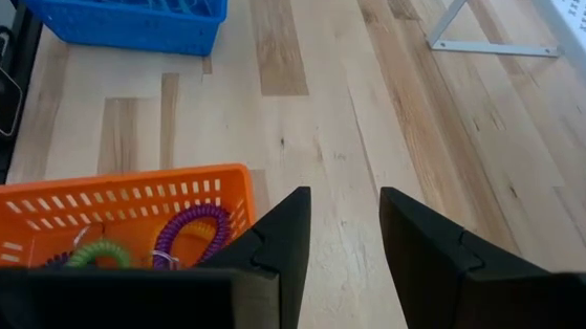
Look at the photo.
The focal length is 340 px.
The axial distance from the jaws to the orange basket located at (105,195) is 0.084 m.
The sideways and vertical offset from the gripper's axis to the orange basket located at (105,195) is 0.137 m left and 0.046 m down.
